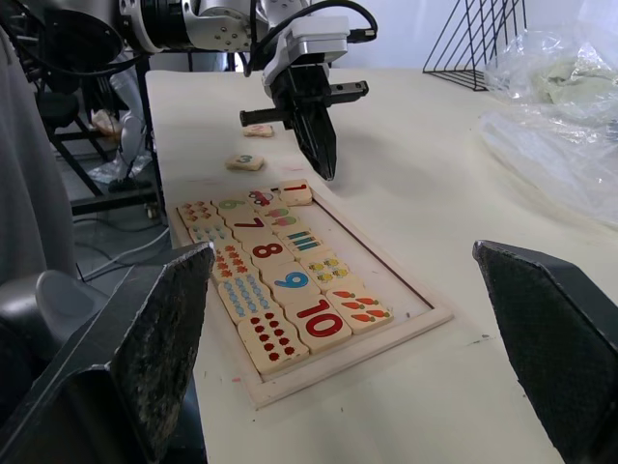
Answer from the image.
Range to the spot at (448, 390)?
18 cm
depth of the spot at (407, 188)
37 cm
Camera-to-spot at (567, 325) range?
7 cm
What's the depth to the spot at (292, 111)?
36 cm
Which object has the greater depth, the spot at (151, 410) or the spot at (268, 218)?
the spot at (268, 218)
